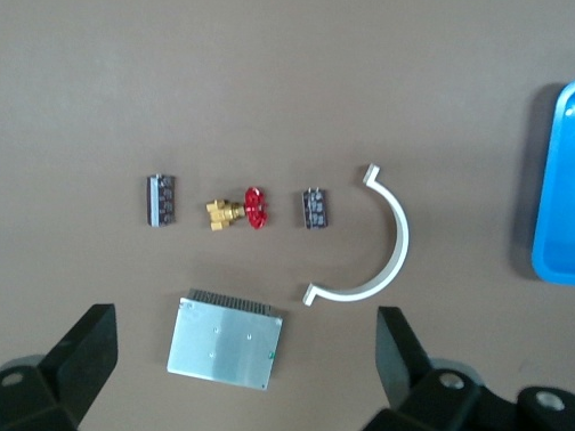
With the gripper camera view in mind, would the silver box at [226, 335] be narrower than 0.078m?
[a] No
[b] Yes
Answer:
a
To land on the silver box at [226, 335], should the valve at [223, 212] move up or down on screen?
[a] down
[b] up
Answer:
a
